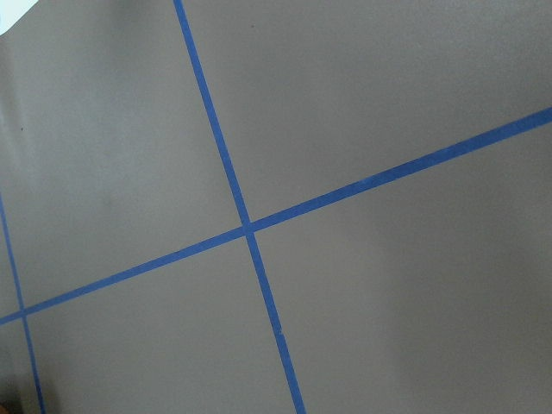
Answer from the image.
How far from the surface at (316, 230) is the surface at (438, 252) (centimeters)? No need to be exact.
10
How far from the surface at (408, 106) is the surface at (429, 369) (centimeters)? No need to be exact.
21
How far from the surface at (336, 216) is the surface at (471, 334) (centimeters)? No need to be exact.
14
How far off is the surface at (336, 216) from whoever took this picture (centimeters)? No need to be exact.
35
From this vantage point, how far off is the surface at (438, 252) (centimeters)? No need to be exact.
31
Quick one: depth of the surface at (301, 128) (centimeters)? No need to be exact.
37
